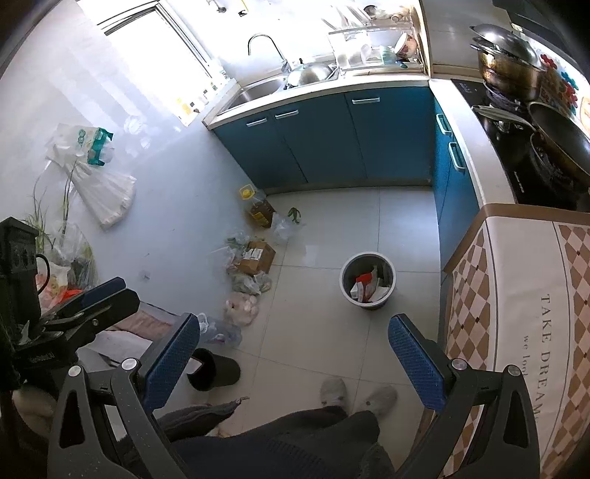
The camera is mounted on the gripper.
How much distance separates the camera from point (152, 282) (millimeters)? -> 850 mm.
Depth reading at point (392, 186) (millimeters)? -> 1277 mm.
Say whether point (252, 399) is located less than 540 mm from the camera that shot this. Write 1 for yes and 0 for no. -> 0
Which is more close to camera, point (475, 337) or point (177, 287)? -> Point (475, 337).
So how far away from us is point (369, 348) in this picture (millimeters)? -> 937 mm.
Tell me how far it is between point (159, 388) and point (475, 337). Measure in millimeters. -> 492 mm.
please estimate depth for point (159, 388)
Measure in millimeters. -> 64 mm.
